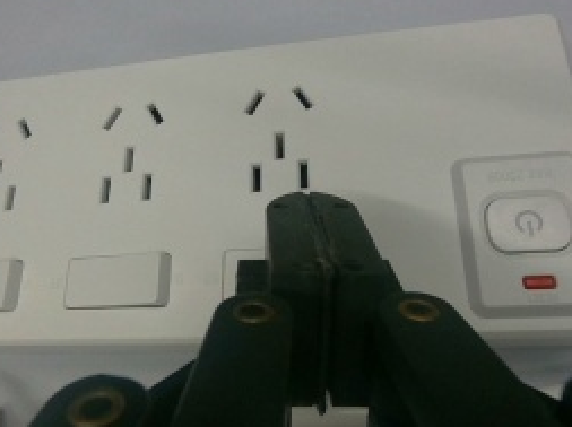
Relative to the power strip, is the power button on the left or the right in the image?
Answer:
Right
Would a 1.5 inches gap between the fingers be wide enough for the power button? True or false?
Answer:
True
